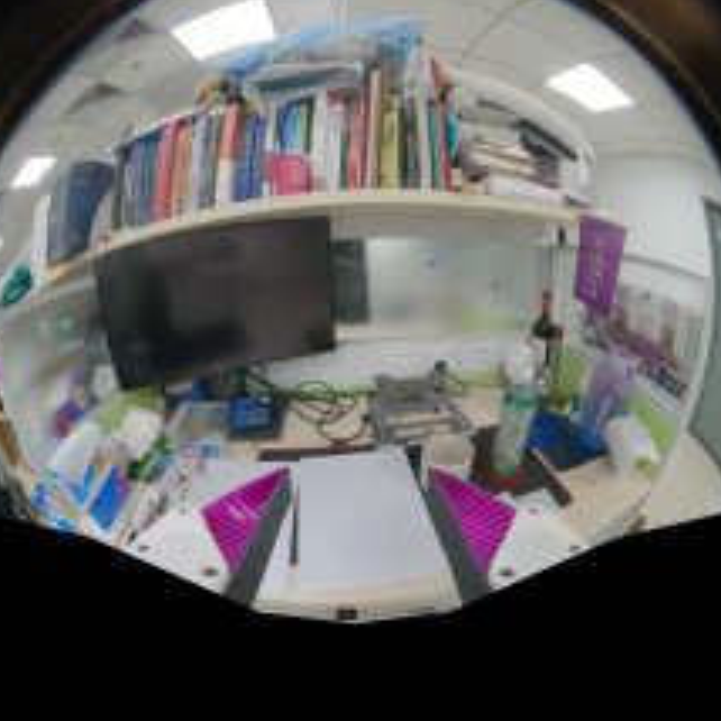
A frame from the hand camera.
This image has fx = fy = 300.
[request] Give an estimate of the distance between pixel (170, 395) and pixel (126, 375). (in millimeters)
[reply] 156 mm
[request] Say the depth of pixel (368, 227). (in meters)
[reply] 0.667 m
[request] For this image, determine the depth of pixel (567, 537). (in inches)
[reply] 2.6 in
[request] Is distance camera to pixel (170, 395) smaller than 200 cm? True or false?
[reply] true
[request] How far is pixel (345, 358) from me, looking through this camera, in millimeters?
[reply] 774 mm
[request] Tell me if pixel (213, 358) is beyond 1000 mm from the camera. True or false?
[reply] false
